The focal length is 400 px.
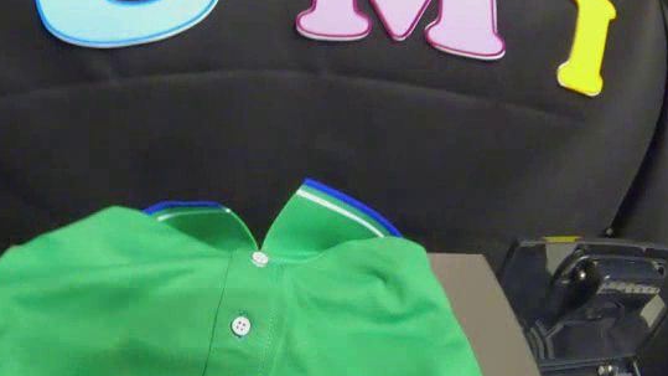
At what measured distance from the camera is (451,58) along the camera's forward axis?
0.74 metres

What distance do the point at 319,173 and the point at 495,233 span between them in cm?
53.5

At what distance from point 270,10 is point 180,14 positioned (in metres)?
0.15

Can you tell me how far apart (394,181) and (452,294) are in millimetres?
629

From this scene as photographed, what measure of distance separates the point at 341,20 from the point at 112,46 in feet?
1.32

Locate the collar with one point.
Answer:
(314, 215)

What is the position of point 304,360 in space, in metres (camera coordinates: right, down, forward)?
(-0.010, 0.087, 0.162)

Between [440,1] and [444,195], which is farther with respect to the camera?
[444,195]

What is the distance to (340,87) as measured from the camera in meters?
0.73

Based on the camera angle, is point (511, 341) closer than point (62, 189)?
Yes

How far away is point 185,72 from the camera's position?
65.3 cm

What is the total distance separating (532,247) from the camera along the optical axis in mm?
1013

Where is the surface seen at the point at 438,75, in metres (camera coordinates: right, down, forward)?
(0.220, -0.263, 0.756)

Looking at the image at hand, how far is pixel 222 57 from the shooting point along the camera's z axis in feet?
2.15

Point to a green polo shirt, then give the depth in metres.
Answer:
(208, 370), 0.146 metres

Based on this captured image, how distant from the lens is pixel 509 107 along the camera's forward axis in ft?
2.70

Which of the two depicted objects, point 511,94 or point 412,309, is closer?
point 412,309

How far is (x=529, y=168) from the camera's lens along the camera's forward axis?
0.92 m

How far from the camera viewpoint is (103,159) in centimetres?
69.8
